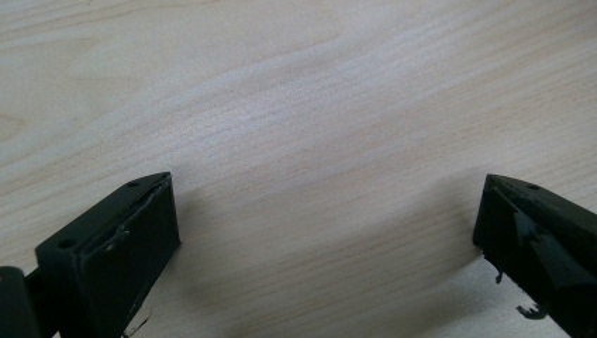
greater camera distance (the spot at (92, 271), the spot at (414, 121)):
spot at (414, 121)
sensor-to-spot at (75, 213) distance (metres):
0.099
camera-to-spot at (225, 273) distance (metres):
0.095
